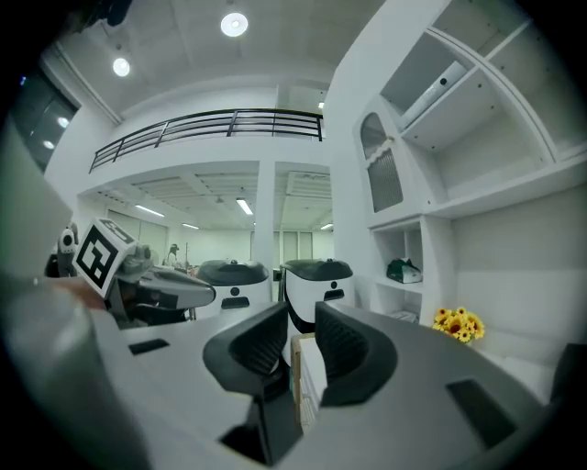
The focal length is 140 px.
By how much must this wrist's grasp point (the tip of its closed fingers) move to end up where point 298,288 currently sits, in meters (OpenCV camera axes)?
(0.019, 0.321, 0.824)

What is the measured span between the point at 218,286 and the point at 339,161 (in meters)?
1.703

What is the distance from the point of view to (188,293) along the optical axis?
0.143 meters

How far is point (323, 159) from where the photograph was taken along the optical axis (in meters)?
1.841

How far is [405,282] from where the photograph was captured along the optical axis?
44.5 centimetres

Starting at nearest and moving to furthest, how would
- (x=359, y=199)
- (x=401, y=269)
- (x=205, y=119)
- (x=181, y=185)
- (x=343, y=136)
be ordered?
(x=401, y=269) < (x=359, y=199) < (x=343, y=136) < (x=205, y=119) < (x=181, y=185)

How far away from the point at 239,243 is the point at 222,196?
60.89 inches

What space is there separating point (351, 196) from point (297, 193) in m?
2.034

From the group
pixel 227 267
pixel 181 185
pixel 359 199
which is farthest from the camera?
pixel 181 185

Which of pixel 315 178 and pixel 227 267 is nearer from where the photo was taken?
pixel 227 267

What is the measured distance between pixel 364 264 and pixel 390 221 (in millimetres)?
668

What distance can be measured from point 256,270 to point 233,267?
154mm

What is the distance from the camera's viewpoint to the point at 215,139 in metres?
1.609

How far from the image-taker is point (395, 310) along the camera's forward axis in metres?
0.597

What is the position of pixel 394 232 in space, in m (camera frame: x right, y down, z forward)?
(0.518, -0.013, 0.645)

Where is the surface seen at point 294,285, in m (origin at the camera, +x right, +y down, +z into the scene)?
(-0.014, 0.363, 0.957)

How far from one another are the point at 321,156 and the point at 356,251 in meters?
1.443

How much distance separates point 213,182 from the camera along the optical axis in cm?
230.8

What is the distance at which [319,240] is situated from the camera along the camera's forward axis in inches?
176.31

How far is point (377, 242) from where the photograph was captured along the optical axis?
620 millimetres

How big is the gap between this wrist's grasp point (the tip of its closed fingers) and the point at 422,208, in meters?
0.511

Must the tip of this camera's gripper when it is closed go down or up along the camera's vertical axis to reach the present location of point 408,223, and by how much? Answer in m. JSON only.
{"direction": "up", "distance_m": 0.096}

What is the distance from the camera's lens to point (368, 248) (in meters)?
1.031

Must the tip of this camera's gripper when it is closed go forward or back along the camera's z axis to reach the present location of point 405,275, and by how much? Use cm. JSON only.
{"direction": "forward", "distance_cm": 34.3}

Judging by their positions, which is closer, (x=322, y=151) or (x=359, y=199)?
(x=359, y=199)

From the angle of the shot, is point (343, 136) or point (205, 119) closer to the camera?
point (343, 136)

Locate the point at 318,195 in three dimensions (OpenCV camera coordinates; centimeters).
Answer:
(52.5, -94.0, 324.0)
